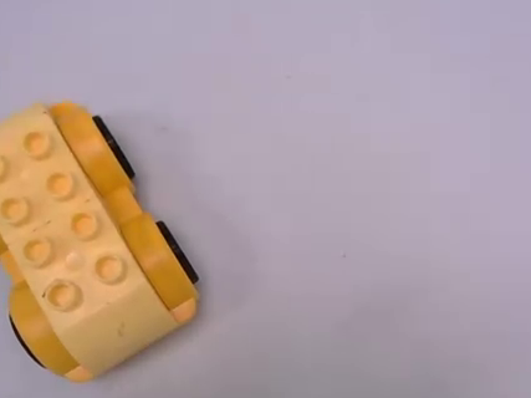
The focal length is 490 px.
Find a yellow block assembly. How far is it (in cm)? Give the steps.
Location: (40, 190)
Edge pixels: (7, 273), (135, 195)
Apparent size = √((135 − 7)² + (273 − 195)²) = 150 px
Physical size ≈ 5.0 cm
Depth = focal length × physical size / apparent size = 490 × 5.0 / 150 = 16.3 cm
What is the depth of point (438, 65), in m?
0.218
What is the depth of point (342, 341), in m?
0.192
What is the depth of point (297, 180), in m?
0.203
